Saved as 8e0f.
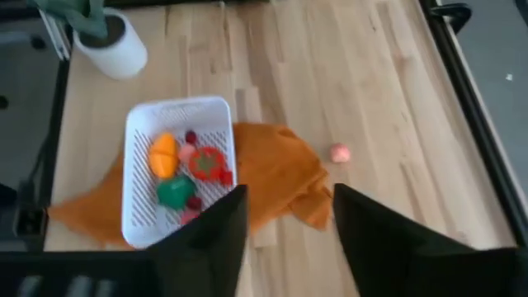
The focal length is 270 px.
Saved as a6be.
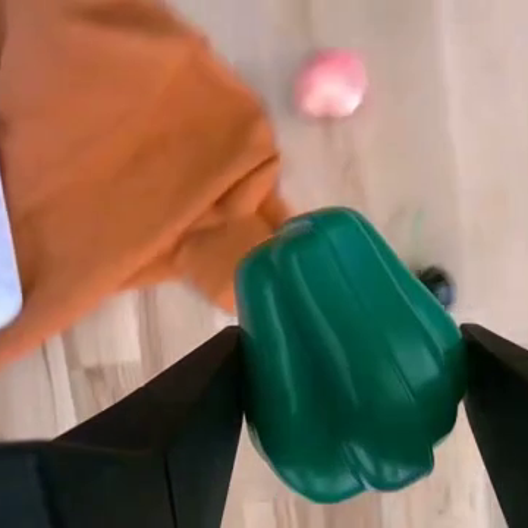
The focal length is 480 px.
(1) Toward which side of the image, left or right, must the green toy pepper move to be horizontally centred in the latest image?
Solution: left
